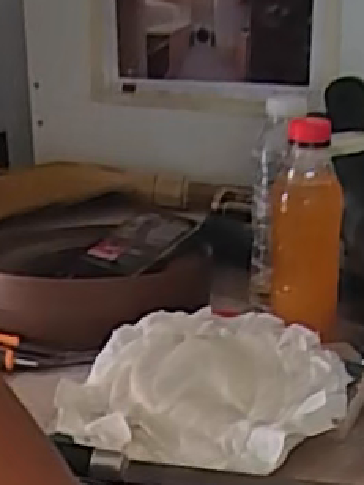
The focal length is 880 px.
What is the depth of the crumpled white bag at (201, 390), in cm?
59.3
